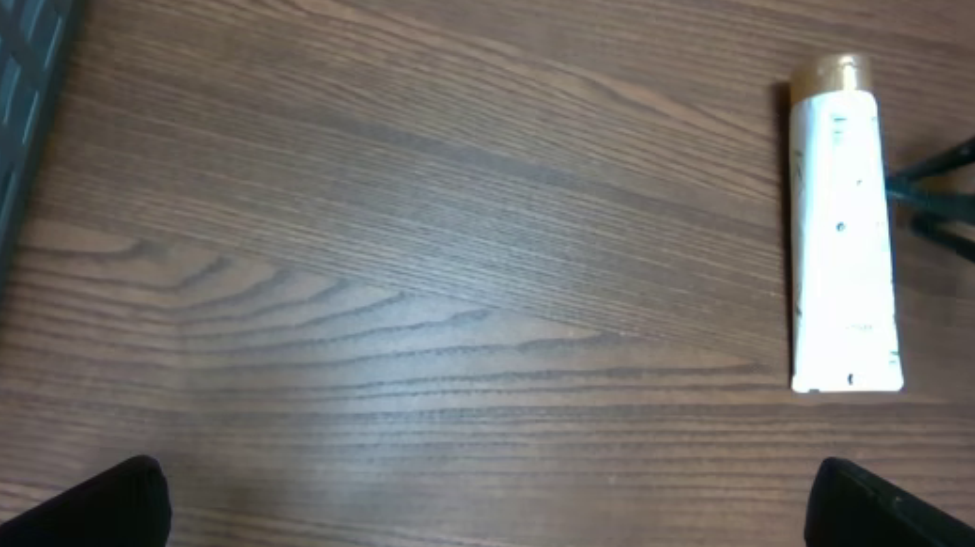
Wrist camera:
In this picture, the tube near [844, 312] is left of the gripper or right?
right
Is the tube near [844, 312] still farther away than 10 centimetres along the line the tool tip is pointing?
yep
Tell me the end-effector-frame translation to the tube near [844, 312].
right 22.1 centimetres / down 10.9 centimetres / forward 24.9 centimetres
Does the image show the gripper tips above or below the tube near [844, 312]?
below
